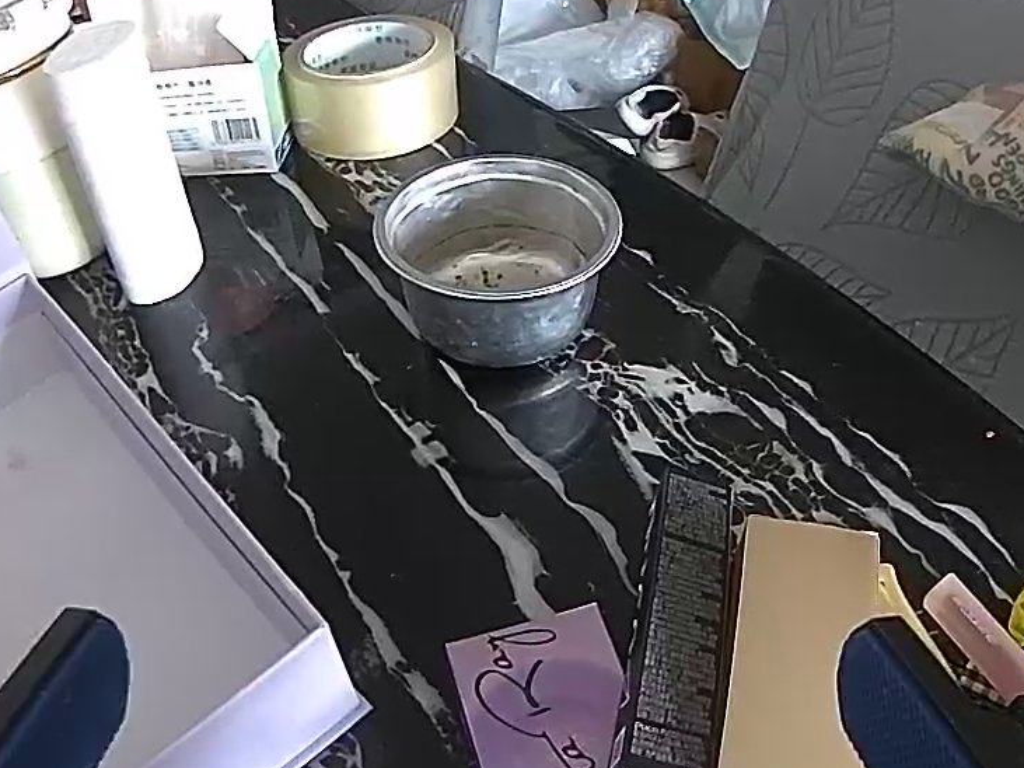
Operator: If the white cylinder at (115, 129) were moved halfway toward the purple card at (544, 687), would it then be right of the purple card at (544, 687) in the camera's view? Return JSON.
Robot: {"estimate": "no"}
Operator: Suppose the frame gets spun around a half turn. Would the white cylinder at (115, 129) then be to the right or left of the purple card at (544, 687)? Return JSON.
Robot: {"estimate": "right"}
